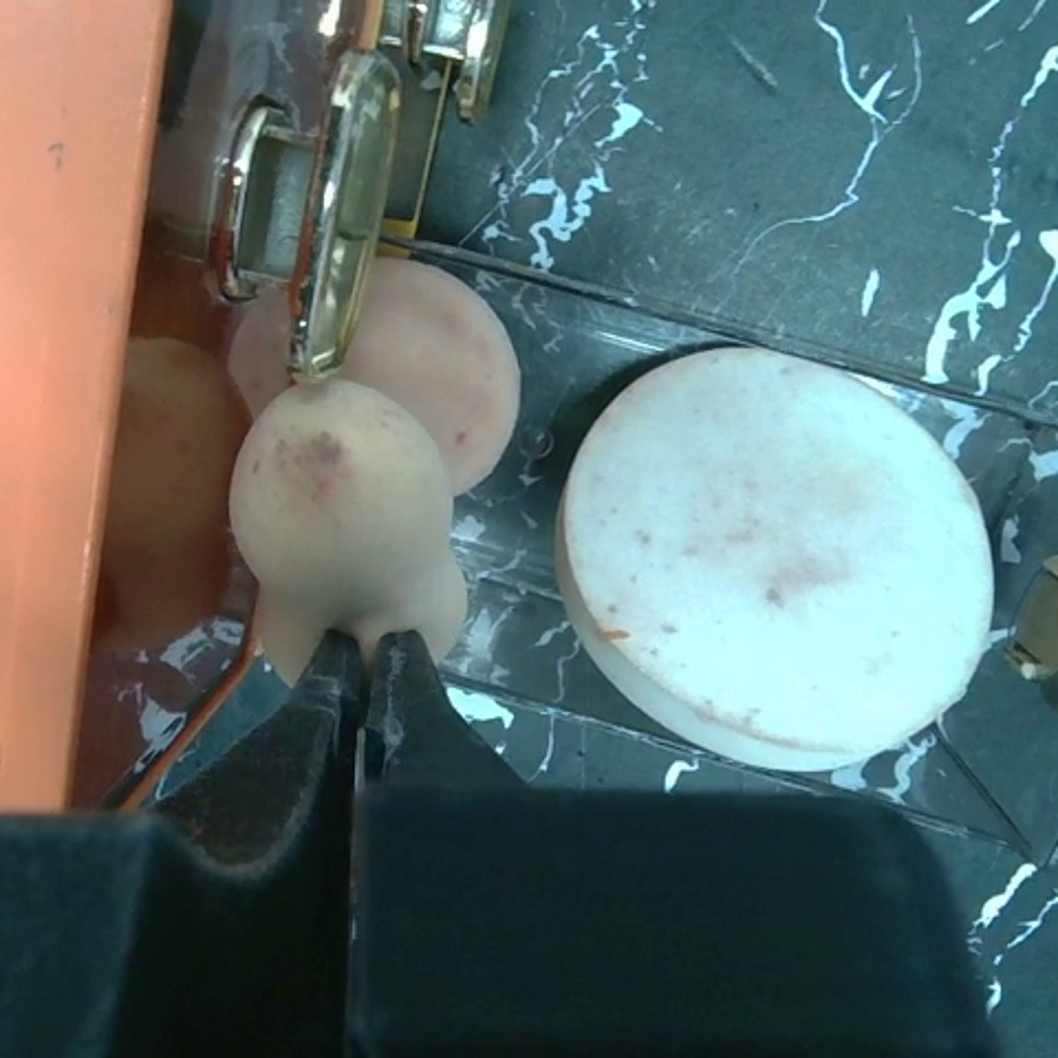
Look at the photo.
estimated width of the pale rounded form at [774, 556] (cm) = 8.6
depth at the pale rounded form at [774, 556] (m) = 0.190
